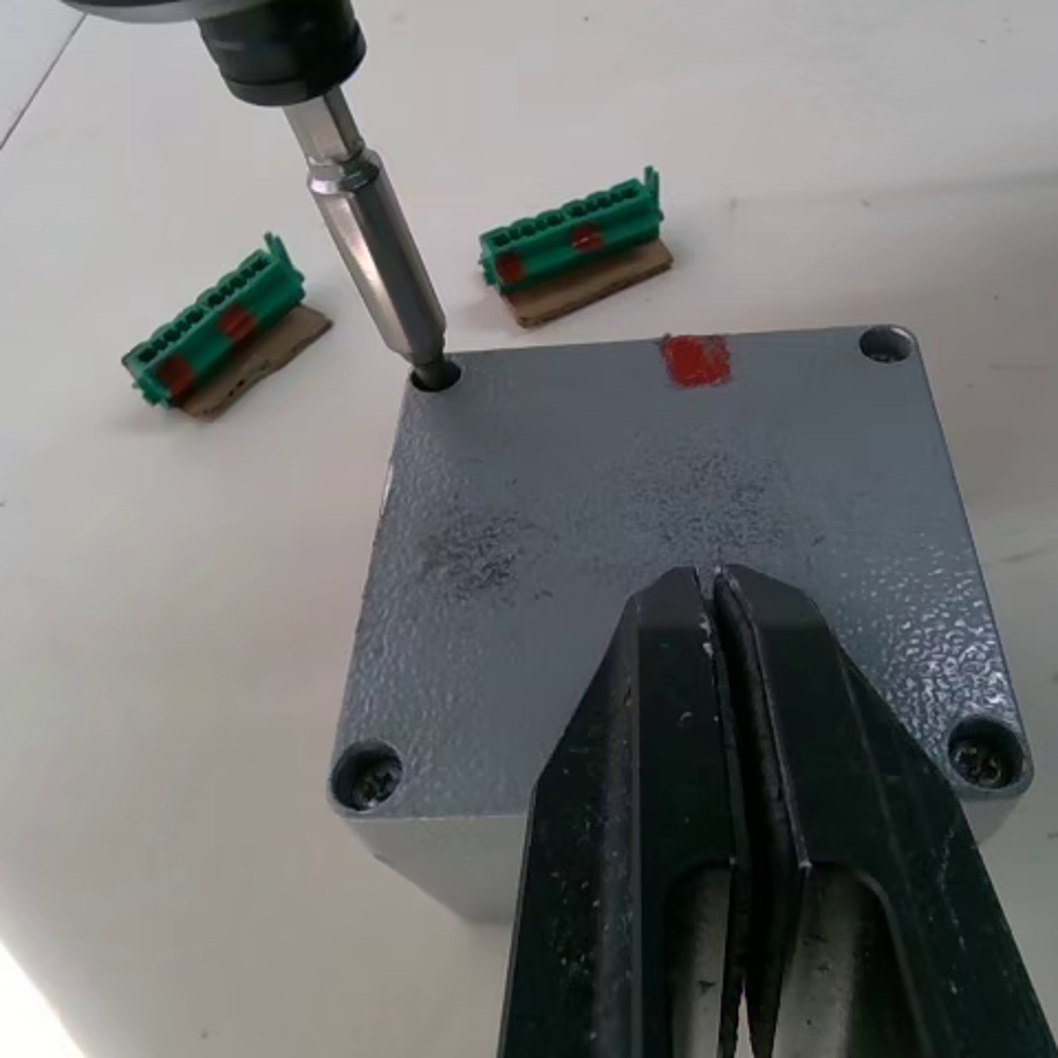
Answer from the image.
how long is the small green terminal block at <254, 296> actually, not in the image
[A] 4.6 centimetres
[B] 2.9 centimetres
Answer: A
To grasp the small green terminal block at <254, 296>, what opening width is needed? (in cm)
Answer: 1.4 centimetres
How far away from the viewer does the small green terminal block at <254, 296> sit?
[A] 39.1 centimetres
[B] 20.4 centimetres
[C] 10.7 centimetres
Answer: B
